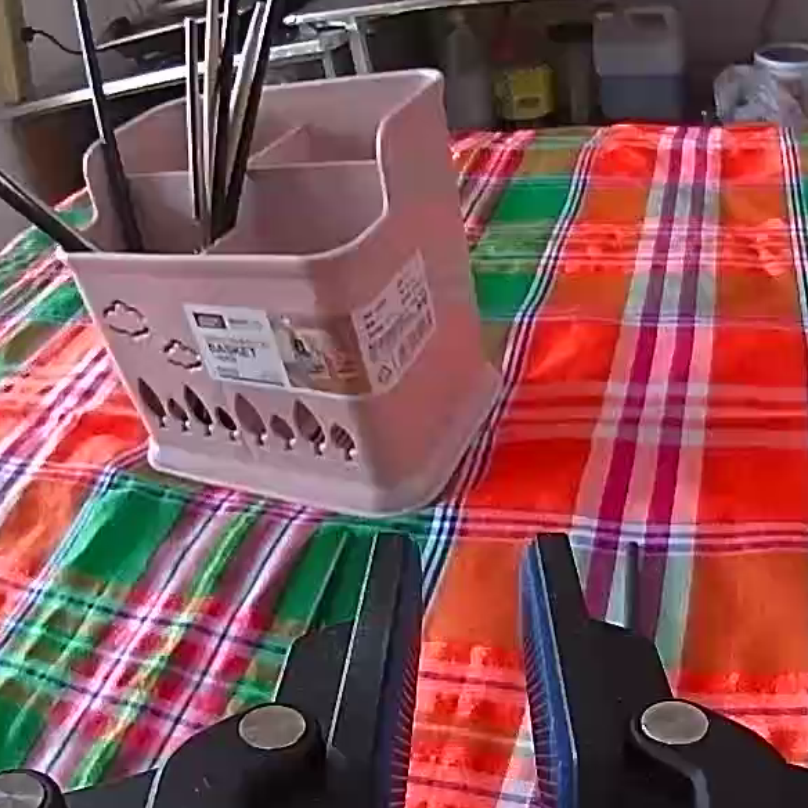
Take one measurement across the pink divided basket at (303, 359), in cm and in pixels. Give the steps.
True span ≈ 15.0 cm
Edges: (105, 340), (469, 272)
Span in the image = sqrt((469 - 105)^2 + (340 - 272)^2) = 370 px
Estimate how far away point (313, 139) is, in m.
0.346
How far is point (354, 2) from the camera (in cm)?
124.1
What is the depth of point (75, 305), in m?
0.524
